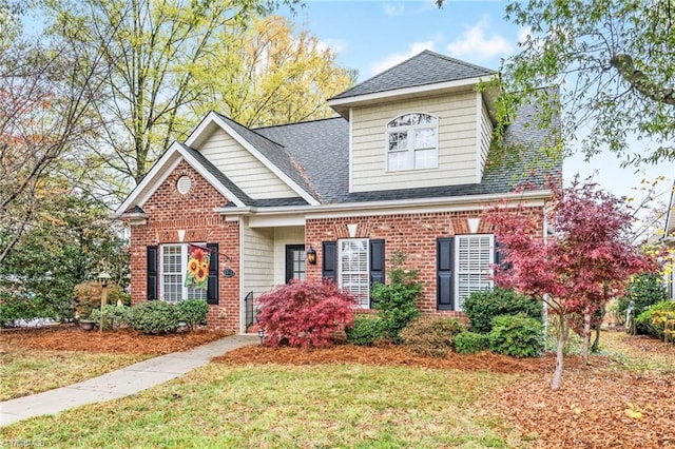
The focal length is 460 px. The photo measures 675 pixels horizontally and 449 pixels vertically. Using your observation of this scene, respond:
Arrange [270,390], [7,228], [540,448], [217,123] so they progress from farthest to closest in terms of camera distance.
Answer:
[217,123]
[7,228]
[270,390]
[540,448]

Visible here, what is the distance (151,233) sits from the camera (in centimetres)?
1239

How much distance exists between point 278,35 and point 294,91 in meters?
3.17

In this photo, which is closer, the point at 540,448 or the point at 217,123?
the point at 540,448

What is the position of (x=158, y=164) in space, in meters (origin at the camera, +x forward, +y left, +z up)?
(12.06, 4.73, 1.58)

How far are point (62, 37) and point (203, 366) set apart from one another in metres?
6.82

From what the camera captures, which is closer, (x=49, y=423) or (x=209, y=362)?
(x=49, y=423)

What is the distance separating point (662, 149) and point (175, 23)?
16.5 metres

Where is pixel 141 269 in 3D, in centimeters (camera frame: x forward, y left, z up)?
(1244, 534, -122)

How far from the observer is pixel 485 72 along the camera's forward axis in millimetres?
9891

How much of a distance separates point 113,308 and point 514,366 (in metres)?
9.17

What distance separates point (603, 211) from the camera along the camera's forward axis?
5.91m

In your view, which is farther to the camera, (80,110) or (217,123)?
(217,123)

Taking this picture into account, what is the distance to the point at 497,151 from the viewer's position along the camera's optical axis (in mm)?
10758

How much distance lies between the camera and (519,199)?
30.3 feet

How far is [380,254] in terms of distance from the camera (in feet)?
34.2

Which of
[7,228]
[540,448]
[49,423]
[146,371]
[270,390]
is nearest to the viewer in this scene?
[540,448]

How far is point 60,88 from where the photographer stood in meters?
8.43

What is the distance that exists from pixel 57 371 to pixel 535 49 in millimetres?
9208

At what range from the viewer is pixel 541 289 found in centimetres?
614

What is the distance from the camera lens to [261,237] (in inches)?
484

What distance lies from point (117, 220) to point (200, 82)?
6.90m

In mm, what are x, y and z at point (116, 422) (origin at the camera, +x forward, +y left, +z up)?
(5199, 2522, -2257)
